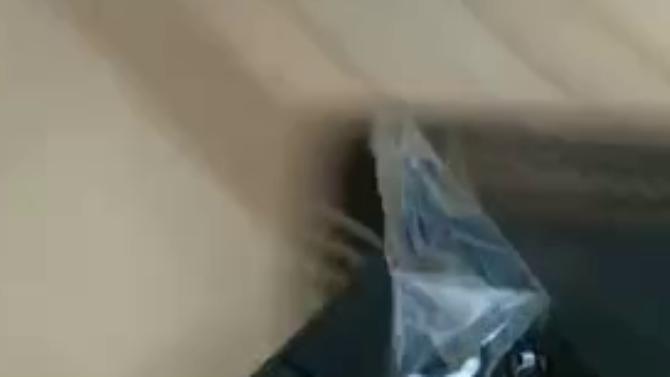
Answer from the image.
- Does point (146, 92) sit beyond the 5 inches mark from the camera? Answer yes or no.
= Yes.
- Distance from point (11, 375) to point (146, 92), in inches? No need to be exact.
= 3
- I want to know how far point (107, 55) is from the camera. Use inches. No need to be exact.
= 9
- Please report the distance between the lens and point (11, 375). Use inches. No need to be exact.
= 9
